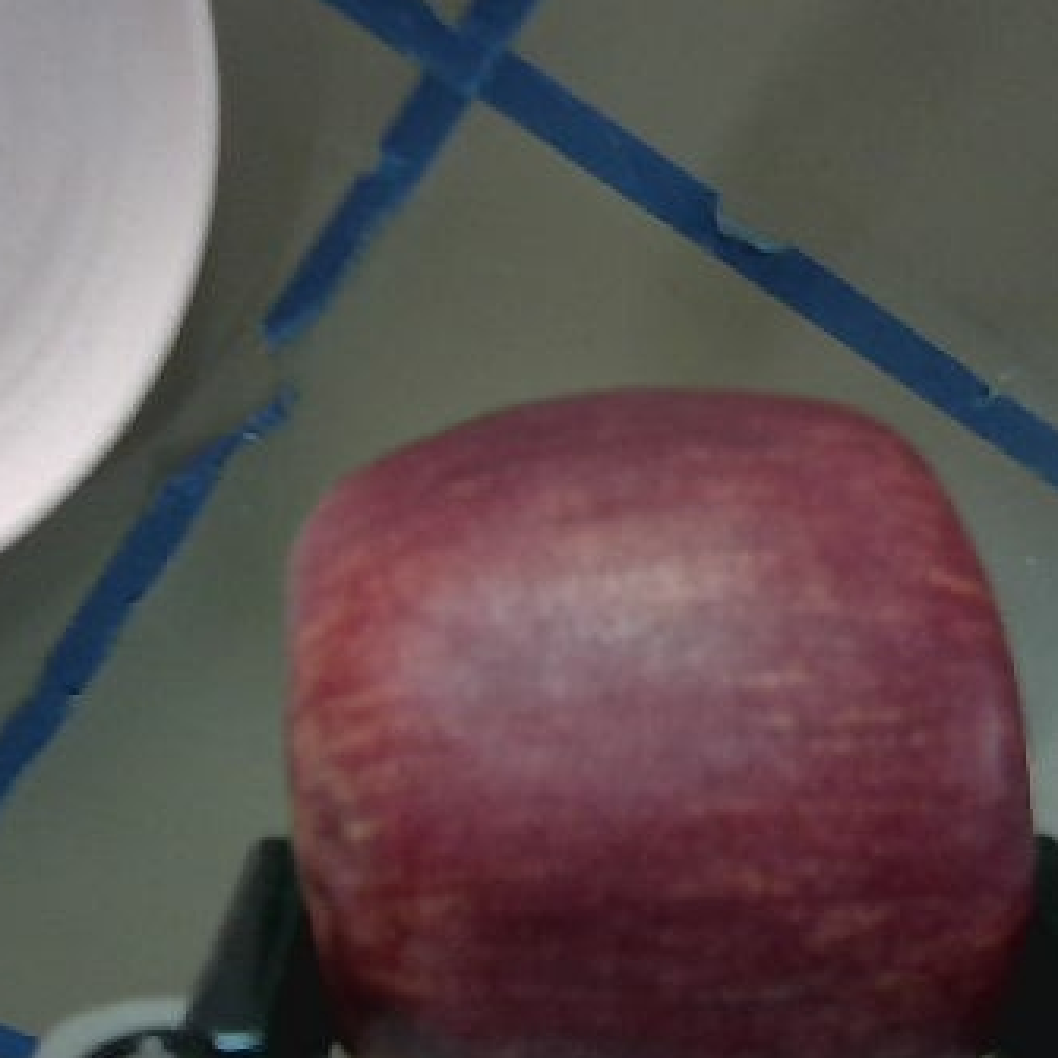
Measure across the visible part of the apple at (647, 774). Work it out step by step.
Physical size ≈ 6.6 cm
Edges: (295, 808), (1021, 739)
Apparent size = sqrt((1021 - 295)^2 + (808 - 739)^2) = 729 px
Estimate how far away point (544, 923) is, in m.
0.12
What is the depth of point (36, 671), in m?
0.30
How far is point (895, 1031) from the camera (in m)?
0.13
